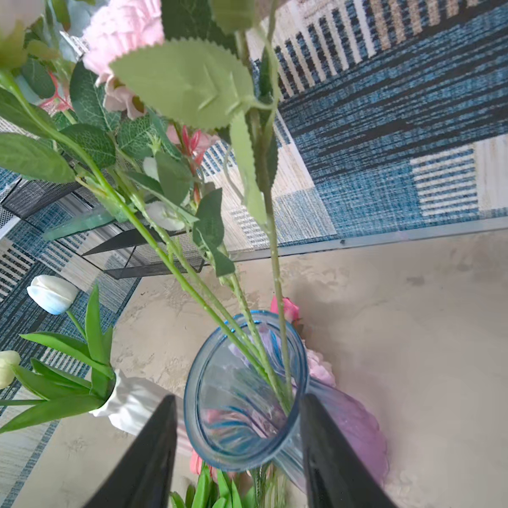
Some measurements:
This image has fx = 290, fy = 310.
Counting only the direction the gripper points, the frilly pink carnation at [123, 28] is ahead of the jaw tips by 12.1 centimeters.
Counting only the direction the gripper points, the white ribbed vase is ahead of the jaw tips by 17.6 centimeters.
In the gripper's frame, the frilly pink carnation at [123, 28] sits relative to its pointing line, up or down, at 11.9 centimeters up.
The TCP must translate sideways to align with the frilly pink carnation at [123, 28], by 6.3 centimeters to the left.
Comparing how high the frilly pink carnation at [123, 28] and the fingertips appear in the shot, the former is higher.
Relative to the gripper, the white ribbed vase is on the left.
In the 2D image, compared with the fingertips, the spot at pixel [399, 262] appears higher.
